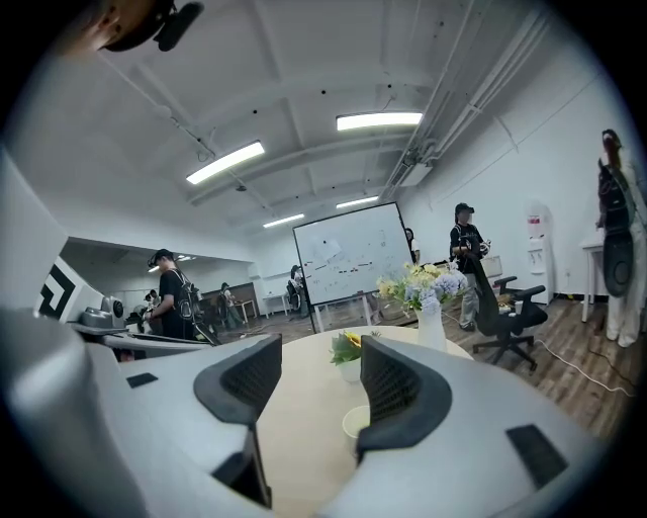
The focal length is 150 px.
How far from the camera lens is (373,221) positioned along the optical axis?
1.535 metres

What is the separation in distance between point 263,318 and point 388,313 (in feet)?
12.410

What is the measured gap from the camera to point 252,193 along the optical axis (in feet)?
10.489

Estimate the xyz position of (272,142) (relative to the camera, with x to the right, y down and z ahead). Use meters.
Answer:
(-0.854, -2.098, 2.235)

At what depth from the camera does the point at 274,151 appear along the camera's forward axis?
96.27 inches

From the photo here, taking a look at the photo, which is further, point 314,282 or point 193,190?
point 193,190

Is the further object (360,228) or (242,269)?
(242,269)

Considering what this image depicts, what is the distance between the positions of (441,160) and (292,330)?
5.017 meters

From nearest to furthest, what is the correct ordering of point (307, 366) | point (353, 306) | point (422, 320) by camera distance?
point (422, 320)
point (307, 366)
point (353, 306)

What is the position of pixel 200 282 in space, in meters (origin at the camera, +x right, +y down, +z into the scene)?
(-3.878, 0.707, 4.169)

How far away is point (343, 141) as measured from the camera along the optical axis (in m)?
2.467

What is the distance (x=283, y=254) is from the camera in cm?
479.6

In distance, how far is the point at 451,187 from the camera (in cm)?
243.7

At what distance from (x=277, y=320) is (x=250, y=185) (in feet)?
11.862

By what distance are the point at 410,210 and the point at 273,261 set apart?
4.612 metres

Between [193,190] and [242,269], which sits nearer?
[193,190]

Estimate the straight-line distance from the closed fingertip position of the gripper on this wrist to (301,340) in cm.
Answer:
91.4

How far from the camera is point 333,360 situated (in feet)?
1.414

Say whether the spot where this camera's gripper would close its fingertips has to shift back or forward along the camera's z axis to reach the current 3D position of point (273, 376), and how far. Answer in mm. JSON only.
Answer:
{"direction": "back", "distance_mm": 28}

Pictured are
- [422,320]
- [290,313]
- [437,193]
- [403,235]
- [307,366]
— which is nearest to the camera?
[422,320]

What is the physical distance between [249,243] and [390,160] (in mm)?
4900

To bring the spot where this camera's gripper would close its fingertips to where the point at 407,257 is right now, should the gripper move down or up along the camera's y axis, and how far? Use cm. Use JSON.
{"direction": "up", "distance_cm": 8.8}

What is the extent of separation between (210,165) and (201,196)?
1.718m

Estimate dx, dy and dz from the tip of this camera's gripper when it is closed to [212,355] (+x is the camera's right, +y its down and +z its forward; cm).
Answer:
(-4.4, -0.8, -5.0)

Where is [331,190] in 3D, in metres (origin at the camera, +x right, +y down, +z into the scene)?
(0.291, -2.004, 4.125)

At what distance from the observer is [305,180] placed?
3453 millimetres

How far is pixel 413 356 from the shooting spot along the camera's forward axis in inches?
2.37
